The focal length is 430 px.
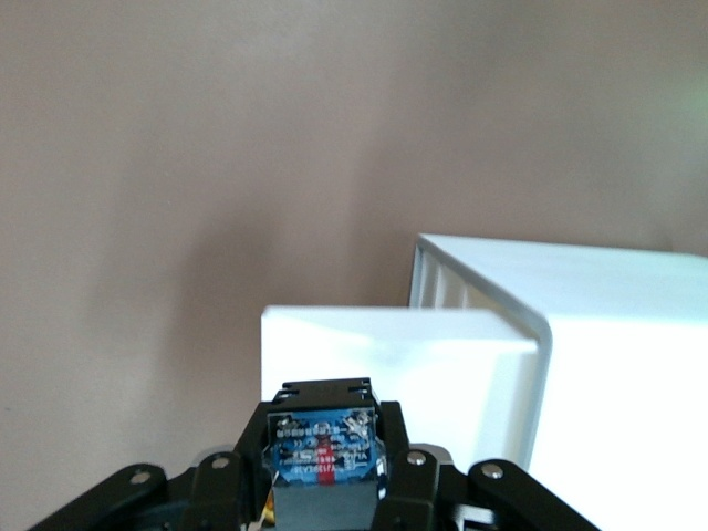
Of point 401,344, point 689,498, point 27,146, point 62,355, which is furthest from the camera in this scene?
point 62,355

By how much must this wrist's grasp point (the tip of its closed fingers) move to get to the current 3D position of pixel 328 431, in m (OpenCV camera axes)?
(0.002, -0.008, -0.029)

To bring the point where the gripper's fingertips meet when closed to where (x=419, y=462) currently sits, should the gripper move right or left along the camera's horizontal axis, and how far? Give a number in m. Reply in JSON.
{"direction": "right", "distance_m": 0.028}

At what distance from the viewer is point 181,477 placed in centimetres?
11.7

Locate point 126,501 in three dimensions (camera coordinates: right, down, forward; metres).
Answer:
(-0.053, 0.055, 0.099)

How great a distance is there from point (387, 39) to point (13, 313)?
0.496 m

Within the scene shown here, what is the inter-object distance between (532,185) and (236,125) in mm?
337

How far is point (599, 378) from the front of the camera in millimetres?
226

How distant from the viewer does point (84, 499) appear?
0.100 meters

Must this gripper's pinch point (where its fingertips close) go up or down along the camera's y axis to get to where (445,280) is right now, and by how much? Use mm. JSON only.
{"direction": "up", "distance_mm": 48}

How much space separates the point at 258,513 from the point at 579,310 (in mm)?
203

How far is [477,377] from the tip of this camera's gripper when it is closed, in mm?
111

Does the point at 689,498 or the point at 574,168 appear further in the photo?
the point at 574,168

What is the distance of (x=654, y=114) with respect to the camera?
49.1 cm

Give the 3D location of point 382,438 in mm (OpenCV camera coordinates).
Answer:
(8, 56, 140)

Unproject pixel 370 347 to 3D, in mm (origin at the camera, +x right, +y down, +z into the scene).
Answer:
(7, 45, 238)

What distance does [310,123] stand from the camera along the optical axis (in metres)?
0.449

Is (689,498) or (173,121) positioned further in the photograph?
(173,121)

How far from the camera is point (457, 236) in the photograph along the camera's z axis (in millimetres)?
500

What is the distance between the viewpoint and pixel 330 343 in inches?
9.70

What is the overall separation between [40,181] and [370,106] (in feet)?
1.138

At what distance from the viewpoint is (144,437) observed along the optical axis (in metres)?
0.519

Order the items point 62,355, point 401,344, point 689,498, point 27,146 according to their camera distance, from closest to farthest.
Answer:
point 401,344 < point 689,498 < point 27,146 < point 62,355

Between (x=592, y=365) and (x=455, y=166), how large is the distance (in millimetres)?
302

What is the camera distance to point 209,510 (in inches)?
3.52

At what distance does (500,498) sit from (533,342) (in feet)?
0.502
